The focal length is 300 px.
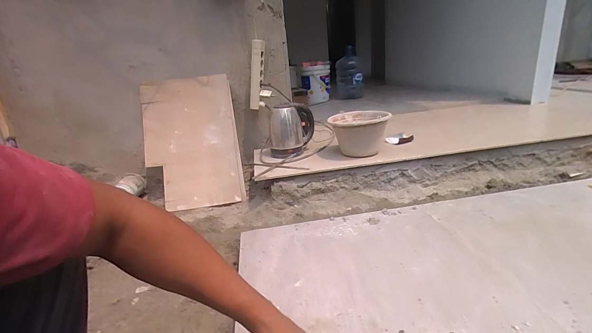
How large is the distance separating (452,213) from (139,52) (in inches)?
52.71

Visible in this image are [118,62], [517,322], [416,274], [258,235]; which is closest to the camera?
[517,322]

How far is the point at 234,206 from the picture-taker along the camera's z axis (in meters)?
1.247

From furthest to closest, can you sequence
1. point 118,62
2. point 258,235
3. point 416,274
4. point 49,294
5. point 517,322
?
point 118,62 → point 258,235 → point 416,274 → point 517,322 → point 49,294

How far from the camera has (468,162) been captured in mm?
1229

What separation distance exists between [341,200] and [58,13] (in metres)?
1.246

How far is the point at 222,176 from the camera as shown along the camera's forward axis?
1.275m

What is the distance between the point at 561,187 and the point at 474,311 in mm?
745

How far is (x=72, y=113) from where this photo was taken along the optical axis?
4.126ft

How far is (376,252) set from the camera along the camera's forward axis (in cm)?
78.4

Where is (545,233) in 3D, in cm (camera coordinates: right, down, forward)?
(66.5, 17.9, 79.1)

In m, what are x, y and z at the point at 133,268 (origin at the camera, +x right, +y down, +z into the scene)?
(-0.189, 0.119, 0.346)

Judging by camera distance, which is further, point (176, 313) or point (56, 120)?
point (56, 120)

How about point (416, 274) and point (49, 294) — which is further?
point (416, 274)

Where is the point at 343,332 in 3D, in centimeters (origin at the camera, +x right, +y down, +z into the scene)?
(9.1, 32.1, 57.3)

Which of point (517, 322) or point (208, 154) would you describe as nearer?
point (517, 322)

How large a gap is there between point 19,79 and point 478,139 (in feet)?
6.544

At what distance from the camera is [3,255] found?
0.226 meters

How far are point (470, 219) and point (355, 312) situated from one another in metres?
0.511

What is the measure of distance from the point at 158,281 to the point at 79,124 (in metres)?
1.240

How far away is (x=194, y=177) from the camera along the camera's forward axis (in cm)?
126.5

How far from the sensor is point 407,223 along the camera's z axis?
35.80 inches

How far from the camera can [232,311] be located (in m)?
0.376
